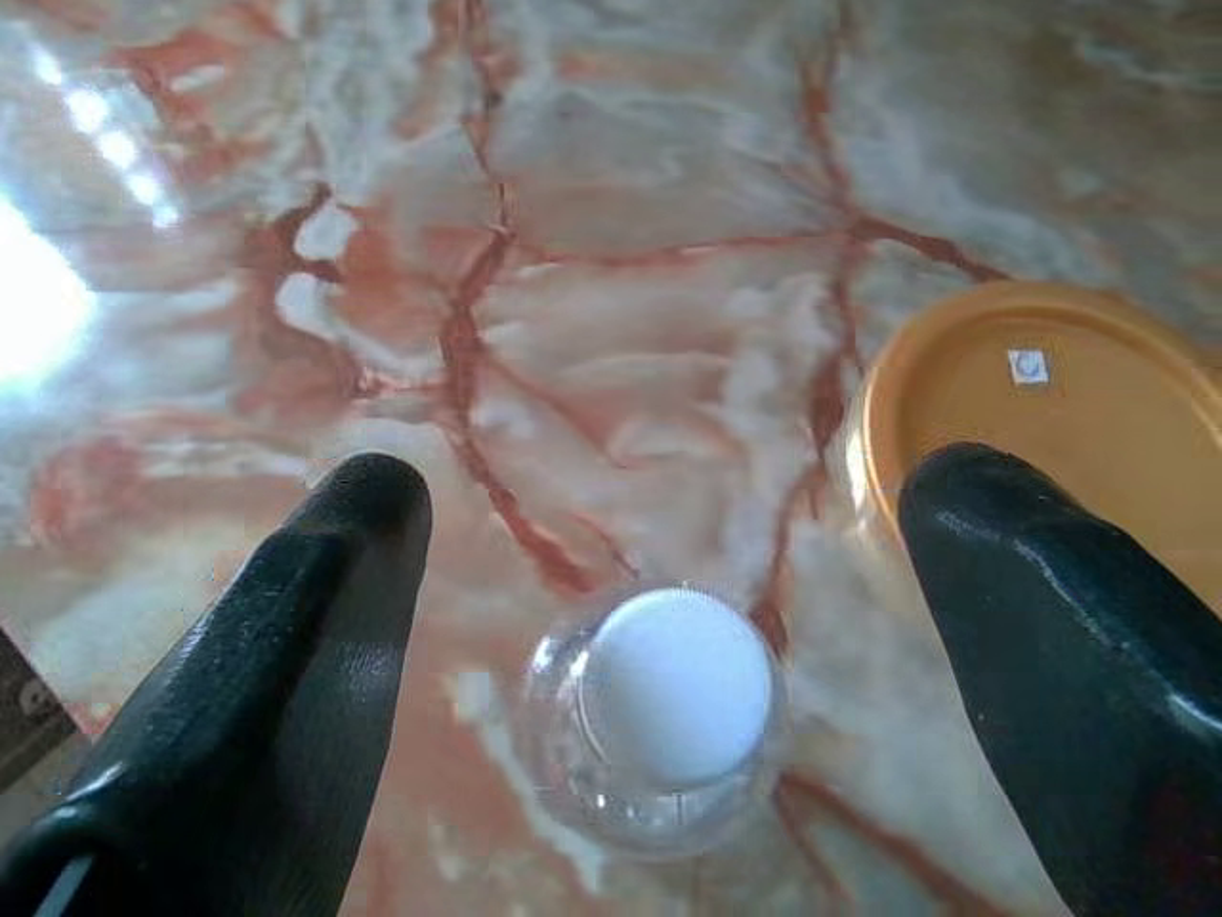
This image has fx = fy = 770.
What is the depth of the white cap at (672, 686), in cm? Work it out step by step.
True span: about 2.9 cm
Endpoints: (589, 646), (764, 730)
Span in the image = sqrt((764 - 589)^2 + (730 - 646)^2) = 194 px
Depth = focal length * true span / span in the image = 770 * 2.9 / 194 = 11.5 cm
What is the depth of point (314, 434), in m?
0.282
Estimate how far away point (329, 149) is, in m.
0.343
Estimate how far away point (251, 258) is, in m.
0.315
